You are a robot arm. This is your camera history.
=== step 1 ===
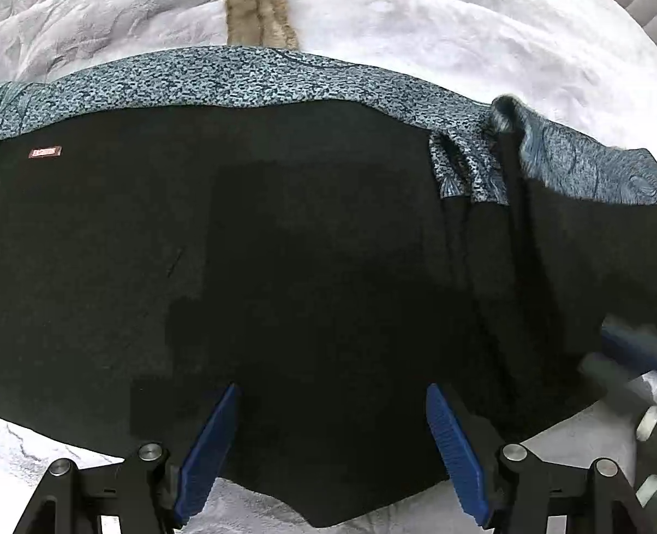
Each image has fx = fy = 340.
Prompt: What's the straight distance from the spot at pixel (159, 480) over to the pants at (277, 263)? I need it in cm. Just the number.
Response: 9.2

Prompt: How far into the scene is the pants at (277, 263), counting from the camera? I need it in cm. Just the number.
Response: 13.4

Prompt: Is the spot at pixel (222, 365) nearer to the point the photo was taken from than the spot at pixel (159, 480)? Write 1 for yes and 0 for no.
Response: 0

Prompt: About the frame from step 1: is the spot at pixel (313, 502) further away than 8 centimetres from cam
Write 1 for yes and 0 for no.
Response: 1

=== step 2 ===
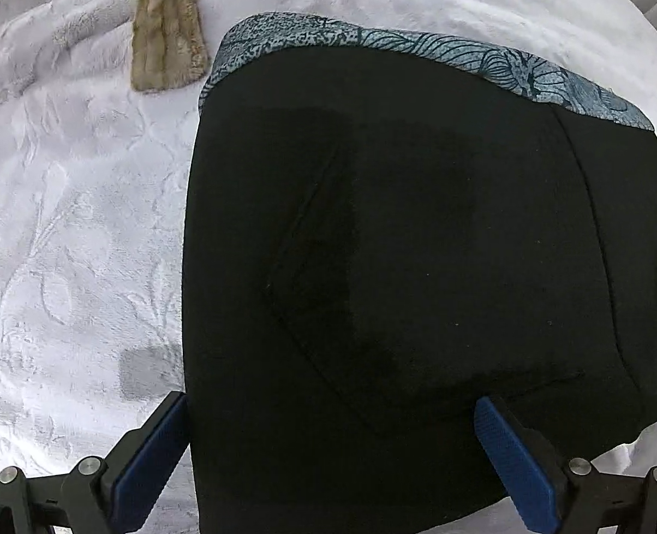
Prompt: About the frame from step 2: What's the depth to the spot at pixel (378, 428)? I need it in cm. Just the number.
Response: 10.2

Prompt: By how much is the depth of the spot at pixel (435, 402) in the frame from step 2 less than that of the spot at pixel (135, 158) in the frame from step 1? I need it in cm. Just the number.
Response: 2.6

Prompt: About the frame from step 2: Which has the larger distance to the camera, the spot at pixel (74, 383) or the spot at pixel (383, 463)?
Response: spot at pixel (74, 383)

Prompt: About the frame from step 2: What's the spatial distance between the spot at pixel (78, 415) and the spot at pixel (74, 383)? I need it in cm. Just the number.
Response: 1.6

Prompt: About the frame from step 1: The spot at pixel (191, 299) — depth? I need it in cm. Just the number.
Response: 12.4

